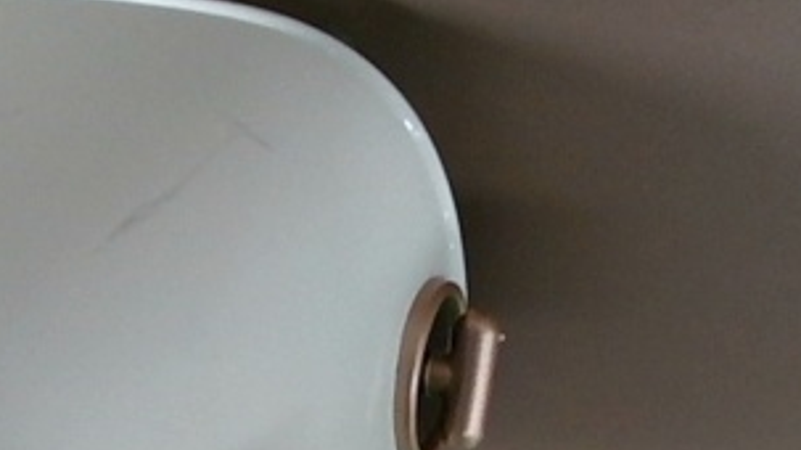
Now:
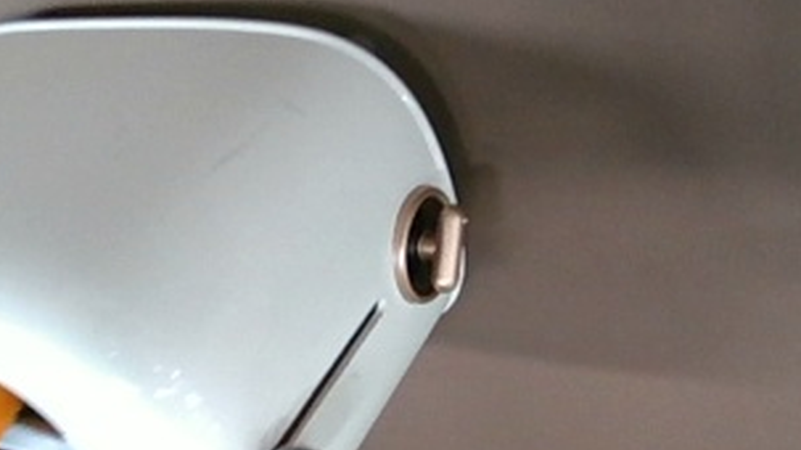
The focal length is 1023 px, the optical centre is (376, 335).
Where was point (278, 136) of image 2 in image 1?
[229, 176]
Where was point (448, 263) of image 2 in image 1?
[474, 403]
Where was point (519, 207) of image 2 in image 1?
[545, 311]
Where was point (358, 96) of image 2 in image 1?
[349, 123]
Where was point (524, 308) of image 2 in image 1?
out of view
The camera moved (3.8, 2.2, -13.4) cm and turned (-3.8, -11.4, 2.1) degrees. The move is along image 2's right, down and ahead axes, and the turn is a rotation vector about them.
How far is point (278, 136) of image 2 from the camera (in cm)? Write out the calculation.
Same point in image 1: (229, 176)
Lens distortion: small
Without the rotation = (229, 176) rotated by (3.8, 11.4, -2.1) degrees = (426, 109)
Parallax in x = 426 − 278 = 148 px
Pixels from centre = 426 − 376 = 50 px
Depth = (focal length × move right − pixels from centre × move ahead) ÷ parallax = (1023 × 3.8 − 50 × (-13.4)) ÷ 148 = (3887.4 − (-670)) ÷ 148 = 4557.4 ÷ 148 = 30.8 cm
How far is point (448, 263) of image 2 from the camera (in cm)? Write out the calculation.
Same point in image 1: (474, 403)
Lens distortion: small
Without the rotation = (474, 403) rotated by (3.8, 11.4, -2.1) degrees = (687, 329)
Parallax in x = 687 − 448 = 239 px
Pixels from centre = 687 − 376 = 311 px
Depth = (focal length × move right − pixels from centre × move ahead) ÷ parallax = (1023 × 3.8 − 311 × (-13.4)) ÷ 239 = (3887.4 − (-4167.4)) ÷ 239 = 8054.8 ÷ 239 = 33.7 cm
